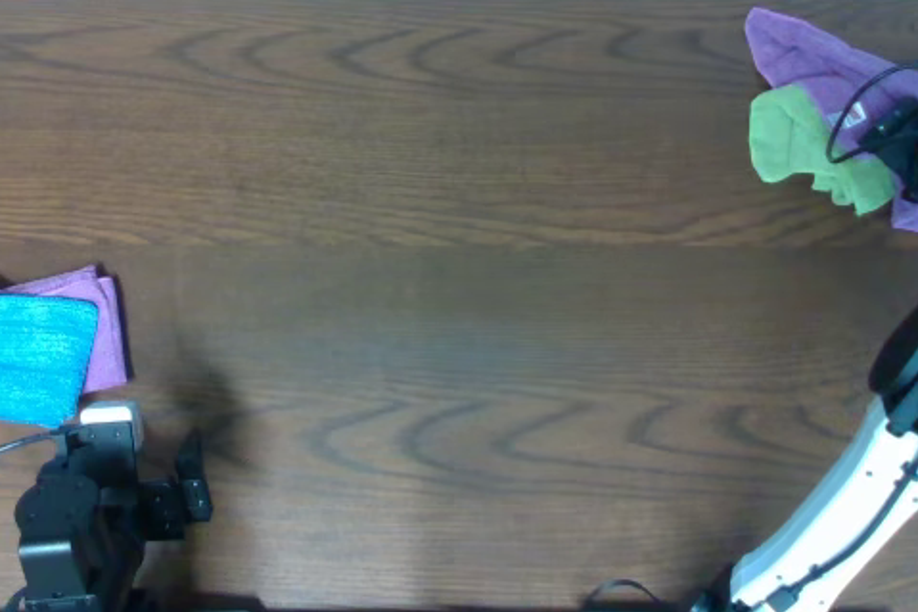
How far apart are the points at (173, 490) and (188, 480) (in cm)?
2.7
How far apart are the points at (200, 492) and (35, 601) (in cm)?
17.1
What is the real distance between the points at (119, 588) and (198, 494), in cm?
11.2
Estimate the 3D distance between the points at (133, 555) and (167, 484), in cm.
6.1
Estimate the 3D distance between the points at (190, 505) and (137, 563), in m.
0.077
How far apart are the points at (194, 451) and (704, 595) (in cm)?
43.7
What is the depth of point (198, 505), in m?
0.752
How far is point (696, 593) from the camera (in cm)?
71.3
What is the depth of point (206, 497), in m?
0.748
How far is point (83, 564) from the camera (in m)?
0.601
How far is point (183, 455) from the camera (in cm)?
73.8
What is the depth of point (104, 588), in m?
0.640
